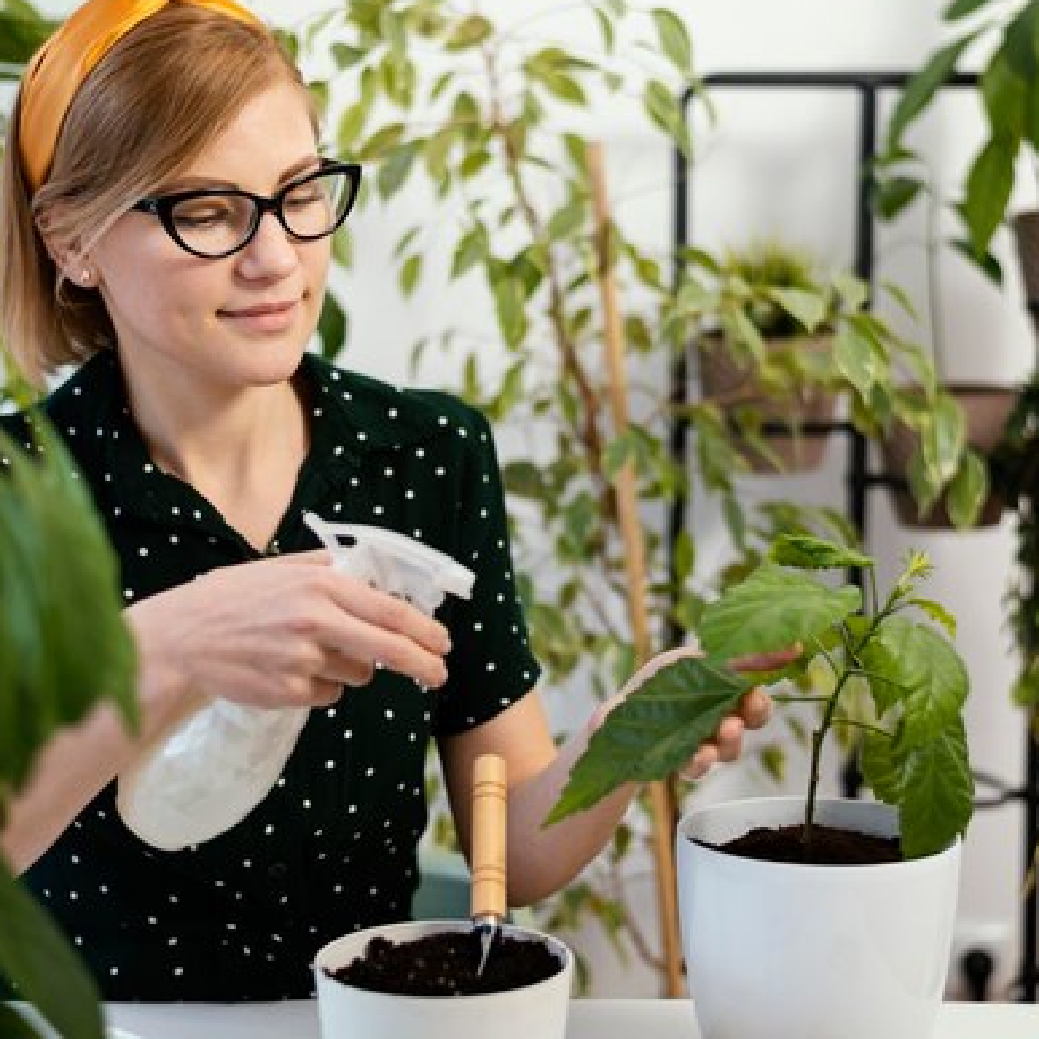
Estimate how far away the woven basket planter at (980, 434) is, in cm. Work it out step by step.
Edges: (950, 384), (950, 527)
Physical size ≈ 17.1 cm
Apparent size = 527 - 384 = 143 px
Focal length ≈ 2070 px
Depth = focal length * physical size / apparent size = 2070 * 17.1 / 143 = 247.5 cm
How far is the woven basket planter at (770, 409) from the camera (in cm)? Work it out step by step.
Edges: (766, 339), (766, 474)
Physical size ≈ 16.2 cm
Apparent size = 474 - 339 = 135 px
Depth = focal length * physical size / apparent size = 2070 * 16.2 / 135 = 248.4 cm
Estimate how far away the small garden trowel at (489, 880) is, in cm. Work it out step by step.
Edges: (482, 755), (481, 978)
Physical size ≈ 11.2 cm
Apparent size = sqrt((482 - 481)^2 + (978 - 755)^2) = 223 px
Depth = focal length * physical size / apparent size = 2070 * 11.2 / 223 = 104.0 cm
